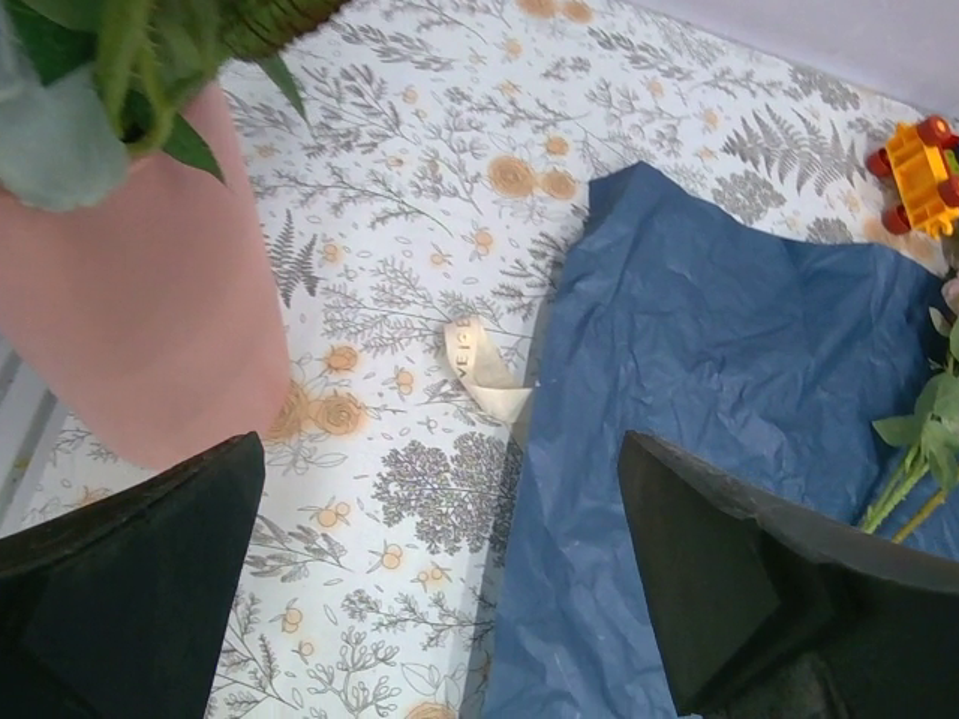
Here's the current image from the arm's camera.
Prompt: To come in line with the gripper, should the salmon-pink vase near 125,285 be moved right or left in this photo?
Response: Right

Prompt: To reach where the cream ribbon near 478,366 sits, must the salmon-pink vase near 125,285 move closer to the camera or farther from the camera?
Response: Farther

Prompt: When the cream ribbon near 478,366 is moved to the salmon-pink vase near 125,285, does it go right or left in the photo?
Response: Left

